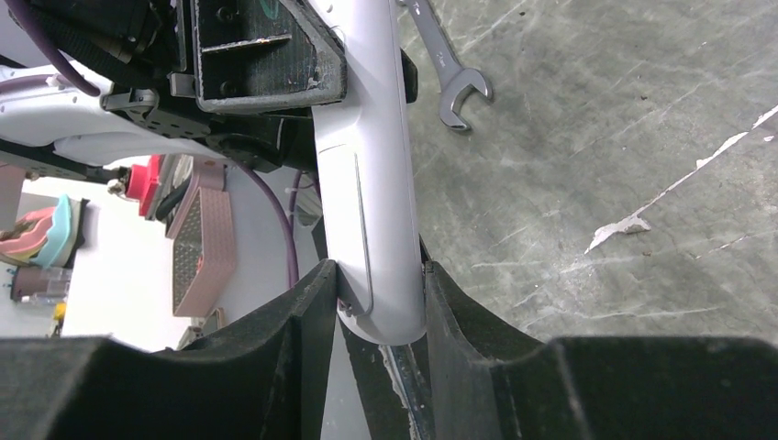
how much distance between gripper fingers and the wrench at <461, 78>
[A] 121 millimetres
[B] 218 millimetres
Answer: B
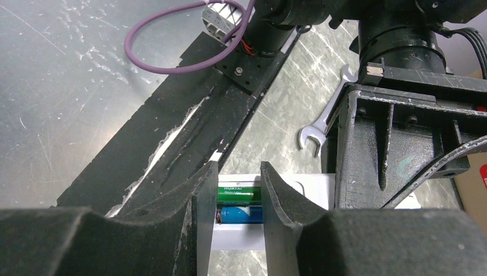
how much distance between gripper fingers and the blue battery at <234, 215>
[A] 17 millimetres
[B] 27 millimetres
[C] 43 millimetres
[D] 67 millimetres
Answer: B
